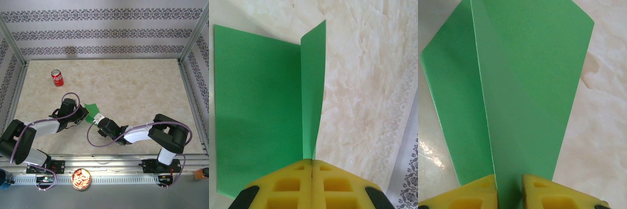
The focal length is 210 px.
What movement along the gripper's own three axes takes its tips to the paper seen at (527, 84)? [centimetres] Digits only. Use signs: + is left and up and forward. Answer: -1.0, 2.9, 5.4
